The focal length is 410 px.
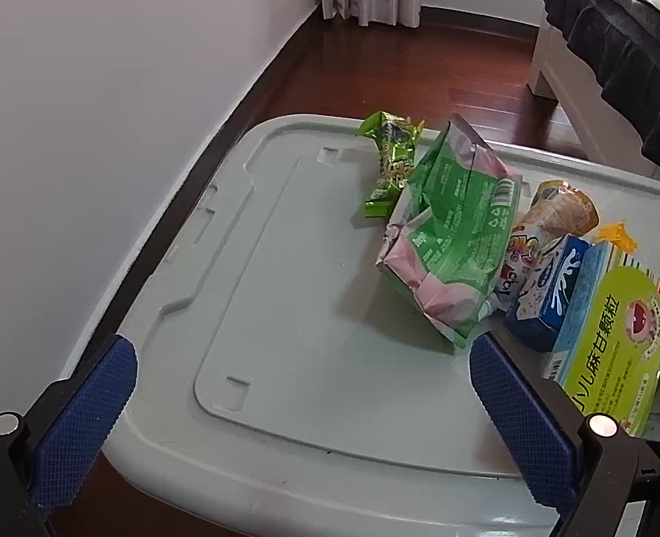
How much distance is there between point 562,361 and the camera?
0.219 meters

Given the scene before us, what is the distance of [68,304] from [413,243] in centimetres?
51.9

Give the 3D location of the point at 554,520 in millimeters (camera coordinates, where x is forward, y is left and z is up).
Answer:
(210, -151, -172)

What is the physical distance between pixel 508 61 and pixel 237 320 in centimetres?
173.4

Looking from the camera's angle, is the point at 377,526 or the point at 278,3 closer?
the point at 377,526

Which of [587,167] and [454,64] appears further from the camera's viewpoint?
[454,64]

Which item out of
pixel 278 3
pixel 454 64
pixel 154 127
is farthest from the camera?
pixel 454 64

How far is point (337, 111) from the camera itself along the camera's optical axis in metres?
1.211

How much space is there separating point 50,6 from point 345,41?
57.34 inches

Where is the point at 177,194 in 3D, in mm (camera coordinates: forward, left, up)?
(822, 320, 152)

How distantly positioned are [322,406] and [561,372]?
156mm

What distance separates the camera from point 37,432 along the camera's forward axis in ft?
0.210

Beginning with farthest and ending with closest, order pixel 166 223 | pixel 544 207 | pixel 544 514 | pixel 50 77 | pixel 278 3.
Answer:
pixel 278 3, pixel 166 223, pixel 50 77, pixel 544 207, pixel 544 514

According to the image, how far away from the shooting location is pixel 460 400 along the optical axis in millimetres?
275

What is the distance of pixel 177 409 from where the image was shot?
26.5 cm

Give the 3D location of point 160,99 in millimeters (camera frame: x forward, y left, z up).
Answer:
(683, 317, 311)

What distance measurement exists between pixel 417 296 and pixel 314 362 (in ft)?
0.283

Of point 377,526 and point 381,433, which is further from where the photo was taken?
point 381,433

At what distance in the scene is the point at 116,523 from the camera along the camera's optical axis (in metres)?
0.485

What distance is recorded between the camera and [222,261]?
353 mm

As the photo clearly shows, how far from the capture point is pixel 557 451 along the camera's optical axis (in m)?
0.067

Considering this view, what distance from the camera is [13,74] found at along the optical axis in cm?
34.4

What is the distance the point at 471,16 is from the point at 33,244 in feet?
6.715
